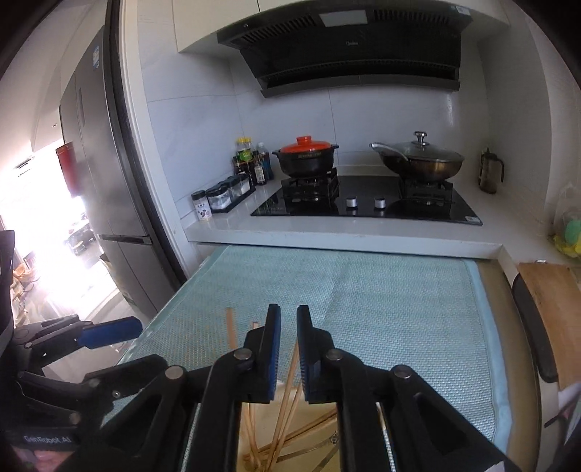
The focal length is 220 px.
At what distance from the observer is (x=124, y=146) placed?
556mm

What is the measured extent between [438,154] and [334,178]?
41.6 centimetres

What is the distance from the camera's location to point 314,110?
88.9cm

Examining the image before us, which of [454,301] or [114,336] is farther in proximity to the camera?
[454,301]

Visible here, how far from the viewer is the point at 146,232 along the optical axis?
79.6 centimetres

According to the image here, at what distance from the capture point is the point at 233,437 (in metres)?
0.044

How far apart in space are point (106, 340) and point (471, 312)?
0.559m

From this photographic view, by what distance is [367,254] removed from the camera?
0.548 meters

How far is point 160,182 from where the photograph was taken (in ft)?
2.106

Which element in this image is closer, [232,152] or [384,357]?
[384,357]

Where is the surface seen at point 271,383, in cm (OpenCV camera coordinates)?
(-0.5, 4.5, 6.7)

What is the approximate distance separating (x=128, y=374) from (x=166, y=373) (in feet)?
0.179

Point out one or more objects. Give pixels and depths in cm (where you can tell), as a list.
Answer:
- wooden cutting board [552, 309]
- fridge [105, 218]: 92.2 cm

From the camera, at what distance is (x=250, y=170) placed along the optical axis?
3.357 feet

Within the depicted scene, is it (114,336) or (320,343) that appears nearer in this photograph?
(320,343)

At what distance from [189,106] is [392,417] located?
3.264ft

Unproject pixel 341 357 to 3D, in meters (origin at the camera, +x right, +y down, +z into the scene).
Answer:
(0.021, 0.040, 0.076)

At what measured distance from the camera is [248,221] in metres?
0.718
